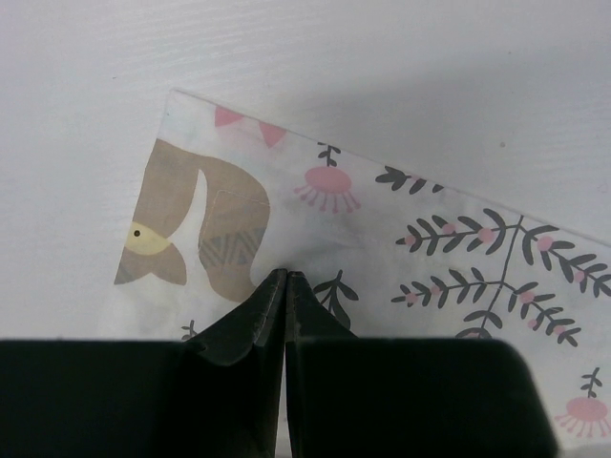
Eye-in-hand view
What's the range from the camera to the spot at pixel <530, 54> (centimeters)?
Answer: 13 centimeters
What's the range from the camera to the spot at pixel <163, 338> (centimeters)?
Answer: 15 centimeters
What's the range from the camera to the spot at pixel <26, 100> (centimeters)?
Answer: 14 centimeters
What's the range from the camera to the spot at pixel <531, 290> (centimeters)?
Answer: 14 centimeters
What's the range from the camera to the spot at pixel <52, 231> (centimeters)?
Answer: 15 centimeters
